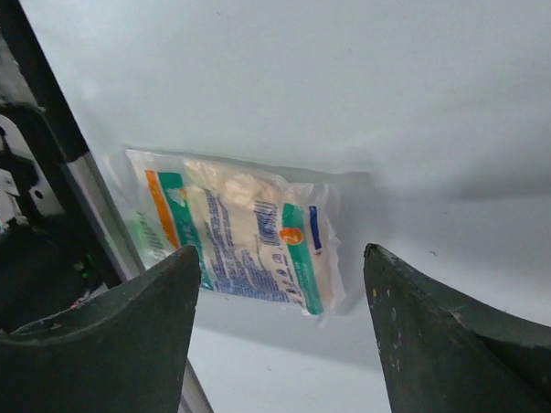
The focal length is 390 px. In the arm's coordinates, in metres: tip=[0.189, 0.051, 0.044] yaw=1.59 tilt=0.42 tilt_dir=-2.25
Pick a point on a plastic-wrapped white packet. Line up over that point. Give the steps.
Plastic-wrapped white packet: at (226, 208)
Where the gripper would land: (294, 224)
Error right in the picture ≈ -0.037 m
Error up in the picture ≈ -0.008 m (as if seen from straight overhead; perspective puts the point's pixel above the landing spot)
Picture right, in the arm's axes = (cos(yaw), sin(yaw)) = (cos(1.59), sin(1.59)) = (-0.019, 1.000)
Picture up, in the arm's axes = (-sin(yaw), cos(yaw)) = (-1.000, -0.019)
Move = error right · picture right + error up · picture up = -0.037 · (-0.019, 1.000) + (-0.008) · (-1.000, -0.019) = (0.009, -0.037) m
New position = tip + move = (0.189, 0.051) + (0.009, -0.037) = (0.198, 0.014) m
Length of the move = √(0.009² + (-0.037)²) = 0.038 m
Lined up already (within 0.02 m)? 0.038 ≥ 0.02, so no
